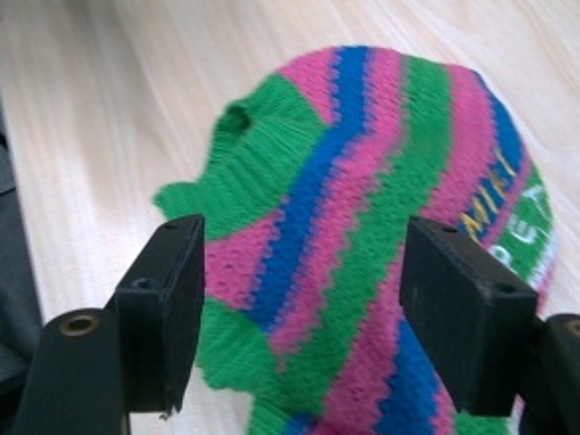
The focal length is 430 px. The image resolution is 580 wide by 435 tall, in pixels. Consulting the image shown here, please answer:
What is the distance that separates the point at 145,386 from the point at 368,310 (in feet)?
0.242

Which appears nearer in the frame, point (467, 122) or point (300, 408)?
point (300, 408)

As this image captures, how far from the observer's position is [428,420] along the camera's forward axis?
11.8 cm

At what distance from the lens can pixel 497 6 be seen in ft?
0.723

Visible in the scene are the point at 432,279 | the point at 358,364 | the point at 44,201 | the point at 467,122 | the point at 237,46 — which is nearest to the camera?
the point at 432,279

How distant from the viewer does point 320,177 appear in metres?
0.136

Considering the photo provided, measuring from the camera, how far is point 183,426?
16.4 centimetres

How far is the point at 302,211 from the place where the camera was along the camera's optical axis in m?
0.138

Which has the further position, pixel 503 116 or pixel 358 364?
pixel 503 116

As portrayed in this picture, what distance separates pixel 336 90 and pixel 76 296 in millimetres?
145

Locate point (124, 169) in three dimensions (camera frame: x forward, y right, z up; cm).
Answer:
(20.7, -8.2, 2.3)

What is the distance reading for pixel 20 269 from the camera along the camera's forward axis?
295 mm

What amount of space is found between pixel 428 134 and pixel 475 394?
4.18 inches

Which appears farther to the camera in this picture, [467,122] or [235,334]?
[467,122]

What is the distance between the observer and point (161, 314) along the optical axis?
6.7 cm

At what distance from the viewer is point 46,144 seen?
0.217 m

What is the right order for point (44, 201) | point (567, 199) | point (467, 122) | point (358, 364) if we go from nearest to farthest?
point (358, 364), point (467, 122), point (567, 199), point (44, 201)

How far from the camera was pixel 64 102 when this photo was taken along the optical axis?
0.742ft

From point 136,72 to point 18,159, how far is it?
0.252 ft

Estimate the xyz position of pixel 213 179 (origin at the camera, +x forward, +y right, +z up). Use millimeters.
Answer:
(148, -27, 13)

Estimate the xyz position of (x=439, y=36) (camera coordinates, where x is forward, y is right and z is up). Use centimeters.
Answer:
(21.7, 7.4, 9.0)

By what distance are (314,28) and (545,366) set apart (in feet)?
0.669

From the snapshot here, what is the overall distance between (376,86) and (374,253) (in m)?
0.080
